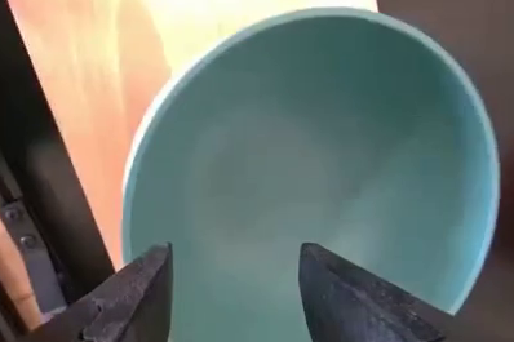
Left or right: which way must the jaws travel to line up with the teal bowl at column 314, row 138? right
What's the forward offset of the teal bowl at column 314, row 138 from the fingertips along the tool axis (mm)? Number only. 129
